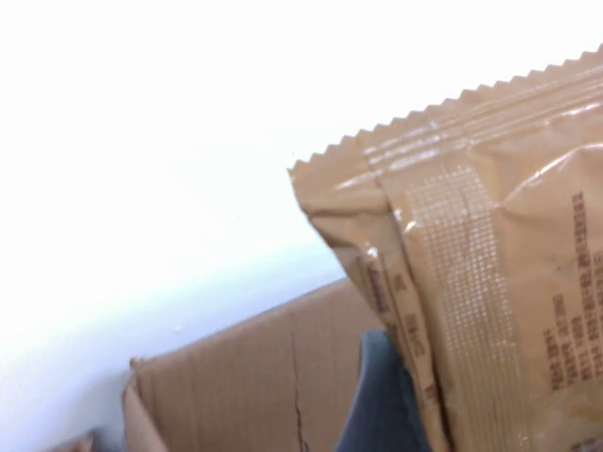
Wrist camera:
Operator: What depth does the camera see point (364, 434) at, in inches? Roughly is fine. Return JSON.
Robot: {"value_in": 3}
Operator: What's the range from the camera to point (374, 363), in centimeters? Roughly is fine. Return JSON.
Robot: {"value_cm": 10}
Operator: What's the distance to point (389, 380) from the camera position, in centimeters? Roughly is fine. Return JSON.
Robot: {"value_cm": 9}
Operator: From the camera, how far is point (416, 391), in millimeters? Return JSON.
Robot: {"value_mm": 86}
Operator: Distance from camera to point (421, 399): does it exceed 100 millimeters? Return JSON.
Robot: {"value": false}
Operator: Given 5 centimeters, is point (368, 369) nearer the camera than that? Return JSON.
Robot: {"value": false}
